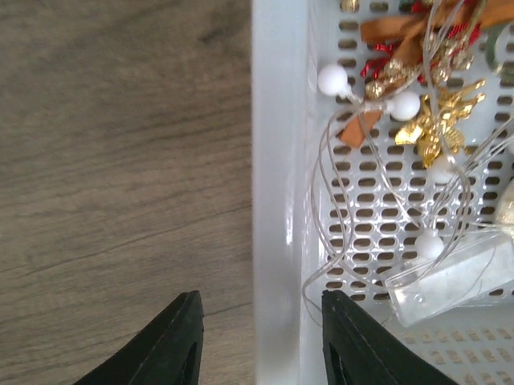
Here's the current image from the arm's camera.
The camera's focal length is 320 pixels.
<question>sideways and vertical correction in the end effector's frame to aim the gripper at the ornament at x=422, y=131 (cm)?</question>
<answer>The sideways and vertical offset from the gripper's axis to the ornament at x=422, y=131 is 9.1 centimeters right and 3.0 centimeters up.</answer>
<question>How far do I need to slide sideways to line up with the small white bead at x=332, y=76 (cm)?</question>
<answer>For the small white bead at x=332, y=76: 3.7 centimeters right.</answer>
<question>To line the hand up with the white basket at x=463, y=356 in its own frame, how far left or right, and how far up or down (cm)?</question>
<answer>The in-plane displacement from the gripper axis to the white basket at x=463, y=356 amounts to 11.4 centimeters right and 8.5 centimeters down.</answer>
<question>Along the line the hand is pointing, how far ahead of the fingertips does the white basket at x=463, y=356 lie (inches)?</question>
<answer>Around 1.9 inches to go.</answer>
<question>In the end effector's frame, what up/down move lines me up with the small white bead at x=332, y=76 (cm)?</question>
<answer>For the arm to point straight at the small white bead at x=332, y=76, its up/down shift in gripper coordinates is 5.9 centimeters up.</answer>
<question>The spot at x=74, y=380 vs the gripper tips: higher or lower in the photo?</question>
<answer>The spot at x=74, y=380 is lower in the photo.</answer>
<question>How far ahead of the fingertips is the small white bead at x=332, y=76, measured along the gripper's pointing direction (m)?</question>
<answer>Still 0.102 meters.</answer>
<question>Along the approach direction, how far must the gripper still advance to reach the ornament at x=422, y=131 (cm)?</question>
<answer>Still 10.4 centimeters.</answer>
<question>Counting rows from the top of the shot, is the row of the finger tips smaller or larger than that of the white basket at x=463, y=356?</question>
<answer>The row number is smaller for the finger tips.</answer>
